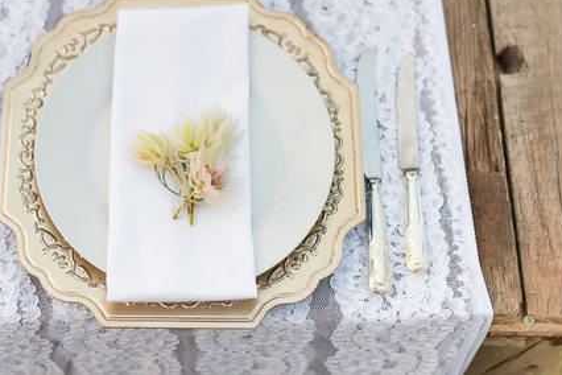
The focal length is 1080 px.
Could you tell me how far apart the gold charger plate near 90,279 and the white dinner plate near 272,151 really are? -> Straight line: 7.6 in.
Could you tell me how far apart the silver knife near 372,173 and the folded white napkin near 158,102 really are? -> Straight line: 7.9 in.
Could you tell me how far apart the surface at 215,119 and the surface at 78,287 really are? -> Straight line: 7.3 in.
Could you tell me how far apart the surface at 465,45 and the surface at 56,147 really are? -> Straight line: 16.2 in.
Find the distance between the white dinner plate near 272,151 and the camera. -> Estimated at 37.3 in.
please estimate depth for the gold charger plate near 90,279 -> Around 36.0 in.
